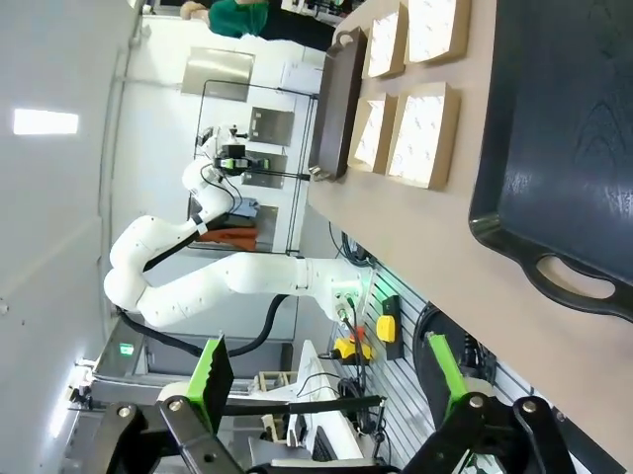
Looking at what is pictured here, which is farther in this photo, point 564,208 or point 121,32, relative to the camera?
point 121,32

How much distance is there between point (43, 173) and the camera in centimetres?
214.6

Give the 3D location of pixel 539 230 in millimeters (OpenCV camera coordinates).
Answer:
(203, -14, 291)

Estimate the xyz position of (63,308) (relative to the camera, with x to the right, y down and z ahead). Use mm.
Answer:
(-2413, 596, 2725)

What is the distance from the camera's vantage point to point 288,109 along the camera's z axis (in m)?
4.10

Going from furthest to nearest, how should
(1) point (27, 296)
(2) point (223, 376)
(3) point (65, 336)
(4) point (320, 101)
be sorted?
(3) point (65, 336), (1) point (27, 296), (4) point (320, 101), (2) point (223, 376)

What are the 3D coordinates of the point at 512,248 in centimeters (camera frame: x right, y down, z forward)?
(17.9, 0.3, 30.4)

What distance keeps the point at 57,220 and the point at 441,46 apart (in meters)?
3.23

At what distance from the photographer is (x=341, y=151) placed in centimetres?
80.3

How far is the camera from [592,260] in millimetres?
232

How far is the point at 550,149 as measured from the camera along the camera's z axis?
0.28 m

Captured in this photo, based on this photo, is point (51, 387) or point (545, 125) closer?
point (545, 125)

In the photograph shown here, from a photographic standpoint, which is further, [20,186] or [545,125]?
[20,186]

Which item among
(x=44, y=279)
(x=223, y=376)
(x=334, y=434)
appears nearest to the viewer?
(x=223, y=376)

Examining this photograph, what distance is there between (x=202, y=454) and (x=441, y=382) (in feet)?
0.25

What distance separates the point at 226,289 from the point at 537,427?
91.7cm

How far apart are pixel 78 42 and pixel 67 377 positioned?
3.11 meters

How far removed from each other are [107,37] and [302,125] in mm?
2500

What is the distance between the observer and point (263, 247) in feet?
14.54

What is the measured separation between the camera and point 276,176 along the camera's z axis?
14.117 feet

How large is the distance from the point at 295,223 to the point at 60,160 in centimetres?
281.6

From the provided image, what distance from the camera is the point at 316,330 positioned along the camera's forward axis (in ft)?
12.16

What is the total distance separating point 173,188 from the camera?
398.1 cm
